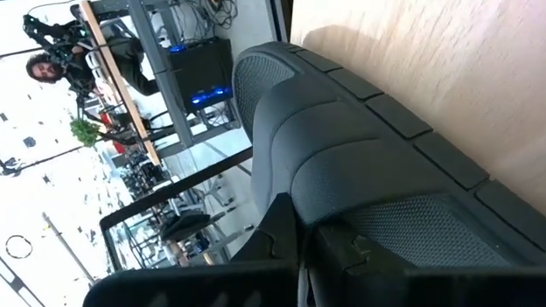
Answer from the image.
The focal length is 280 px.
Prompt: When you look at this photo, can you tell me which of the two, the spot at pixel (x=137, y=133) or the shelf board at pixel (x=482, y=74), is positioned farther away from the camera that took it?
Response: spot at pixel (x=137, y=133)

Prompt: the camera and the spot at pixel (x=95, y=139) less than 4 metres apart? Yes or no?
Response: Yes

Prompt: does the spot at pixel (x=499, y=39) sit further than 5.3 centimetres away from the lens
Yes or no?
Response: Yes

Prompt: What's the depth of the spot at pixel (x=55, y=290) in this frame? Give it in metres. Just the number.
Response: 3.360

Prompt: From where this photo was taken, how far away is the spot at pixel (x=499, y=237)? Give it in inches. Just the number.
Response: 3.2

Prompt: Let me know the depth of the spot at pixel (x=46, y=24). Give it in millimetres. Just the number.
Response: 2144

